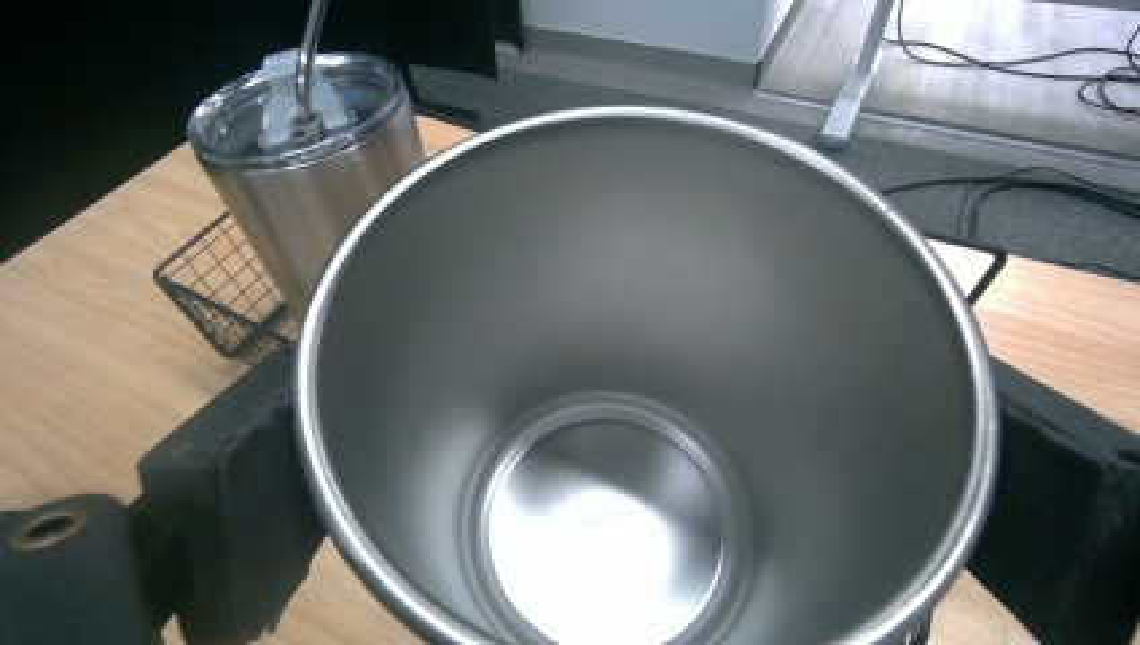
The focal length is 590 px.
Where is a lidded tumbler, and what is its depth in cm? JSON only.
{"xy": [305, 162], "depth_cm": 21.4}
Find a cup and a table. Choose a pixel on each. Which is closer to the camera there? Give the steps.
Cup: pixel (646, 377), depth: about 11.4 cm
Table: pixel (84, 323), depth: about 39.9 cm
Comparison: 11.4 < 39.9
Closer to the camera: cup
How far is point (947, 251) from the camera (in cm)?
38.1
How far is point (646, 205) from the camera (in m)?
0.10
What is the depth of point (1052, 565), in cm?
6.5
